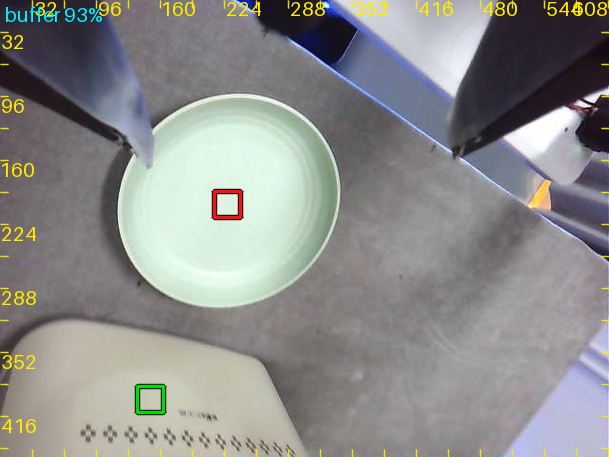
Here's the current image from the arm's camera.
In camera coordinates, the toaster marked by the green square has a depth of 31.9 centimeters.
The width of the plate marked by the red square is 19.6 centimeters.
